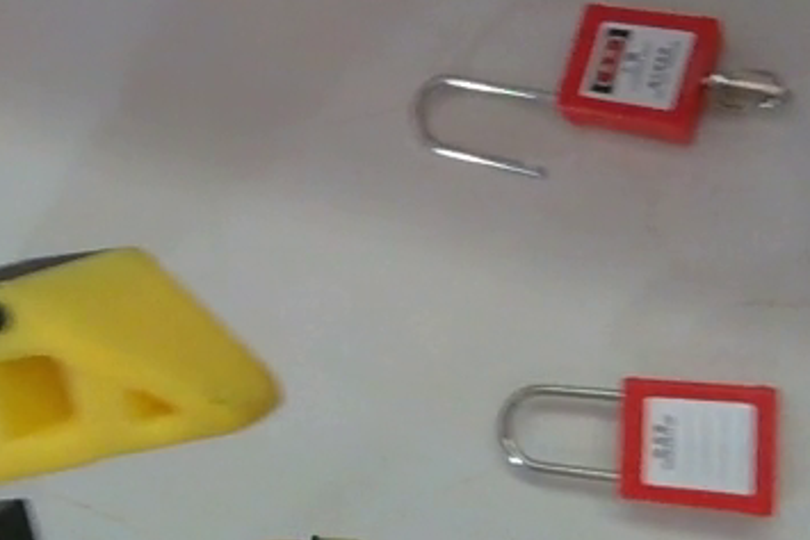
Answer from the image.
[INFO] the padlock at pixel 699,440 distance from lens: 27.3 centimetres
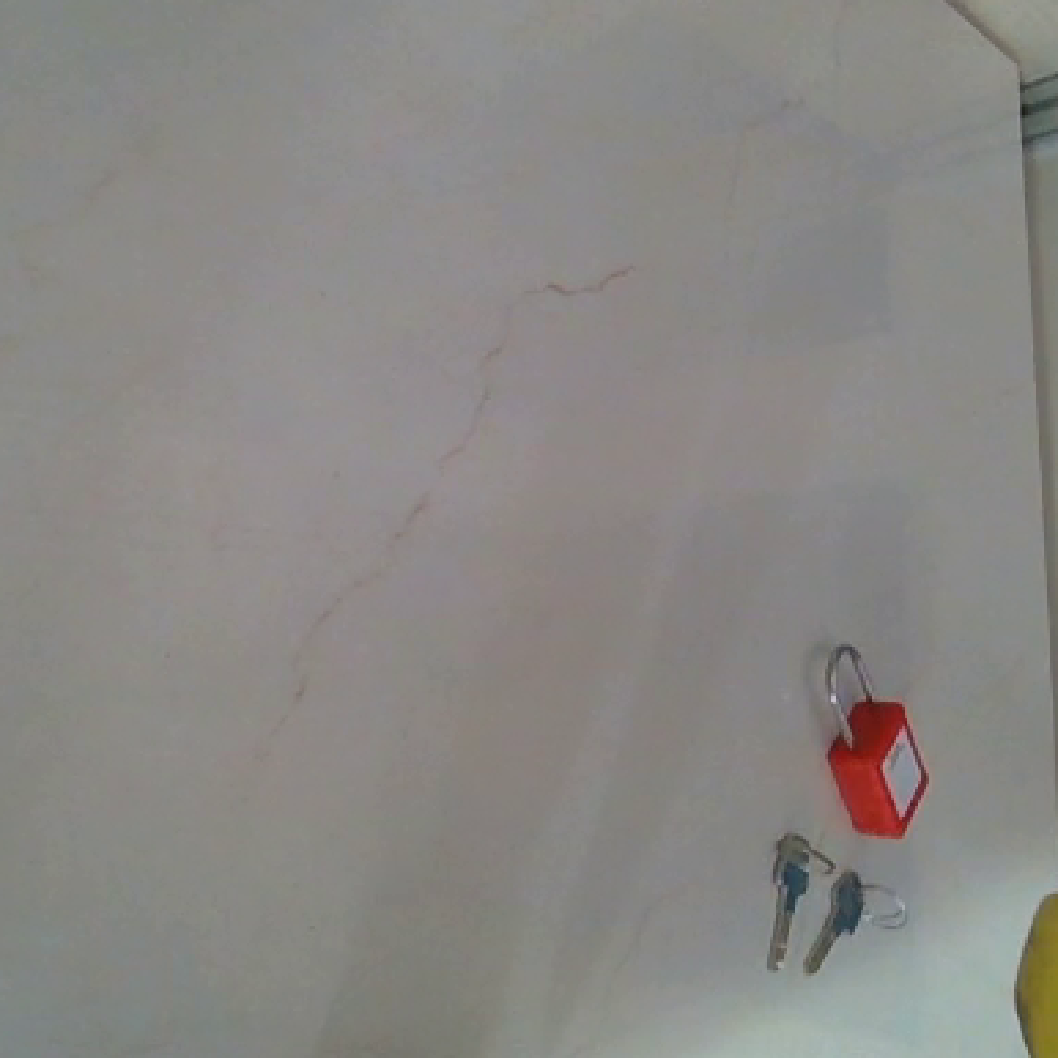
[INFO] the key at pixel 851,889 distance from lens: 46.0 centimetres
